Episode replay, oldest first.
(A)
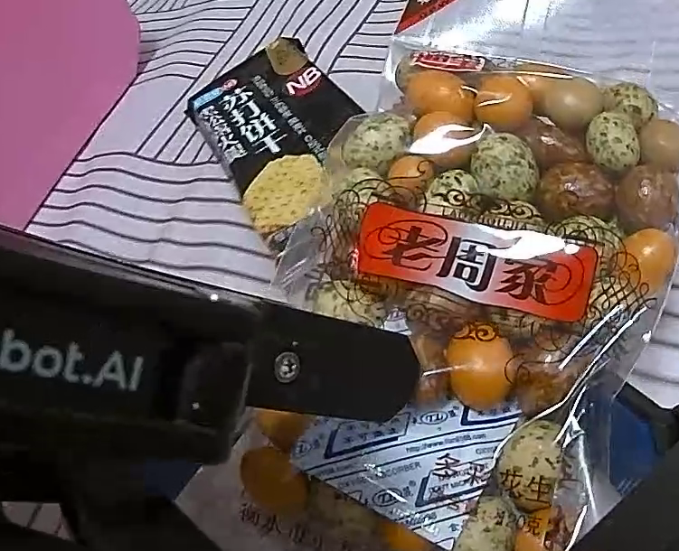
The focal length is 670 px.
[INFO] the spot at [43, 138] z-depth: 0.29 m
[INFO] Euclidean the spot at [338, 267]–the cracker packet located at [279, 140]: 0.10 m
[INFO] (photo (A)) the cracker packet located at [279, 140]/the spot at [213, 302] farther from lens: the cracker packet located at [279, 140]
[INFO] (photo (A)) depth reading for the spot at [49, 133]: 0.30 m
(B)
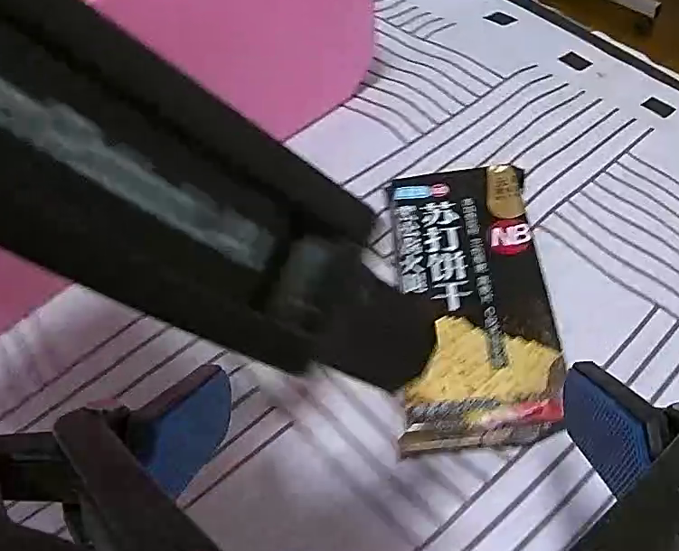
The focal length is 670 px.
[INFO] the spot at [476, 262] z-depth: 0.25 m
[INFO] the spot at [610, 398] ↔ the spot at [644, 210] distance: 0.19 m
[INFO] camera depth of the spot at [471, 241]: 0.25 m
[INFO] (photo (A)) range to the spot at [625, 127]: 0.16 m
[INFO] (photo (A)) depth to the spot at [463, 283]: 0.14 m
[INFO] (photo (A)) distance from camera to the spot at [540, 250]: 0.14 m
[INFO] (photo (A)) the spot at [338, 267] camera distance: 0.15 m
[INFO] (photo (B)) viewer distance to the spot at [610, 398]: 0.11 m
